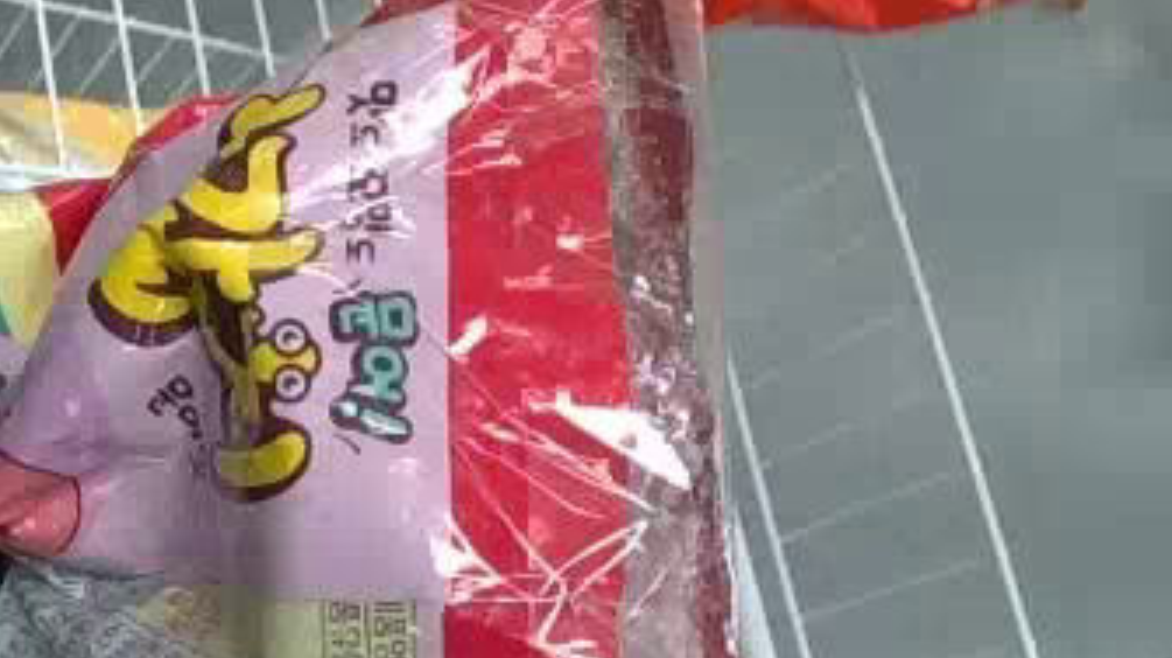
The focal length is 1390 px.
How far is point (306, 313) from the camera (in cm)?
14.5
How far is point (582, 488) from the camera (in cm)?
14.5
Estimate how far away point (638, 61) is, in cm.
15.7
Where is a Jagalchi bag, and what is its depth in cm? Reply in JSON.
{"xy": [533, 390], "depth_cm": 14.6}
